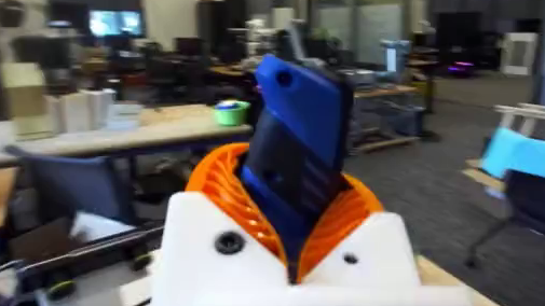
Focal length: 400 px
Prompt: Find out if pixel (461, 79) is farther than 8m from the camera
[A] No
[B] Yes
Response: [A]

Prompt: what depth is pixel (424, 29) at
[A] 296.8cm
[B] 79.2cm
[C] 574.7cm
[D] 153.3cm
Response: [C]

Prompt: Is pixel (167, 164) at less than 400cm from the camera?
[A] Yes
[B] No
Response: [A]

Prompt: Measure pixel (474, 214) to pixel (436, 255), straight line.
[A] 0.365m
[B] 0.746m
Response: [B]

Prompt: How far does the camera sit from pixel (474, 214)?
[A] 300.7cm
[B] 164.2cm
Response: [A]

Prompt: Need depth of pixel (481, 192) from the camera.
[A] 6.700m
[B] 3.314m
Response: [B]

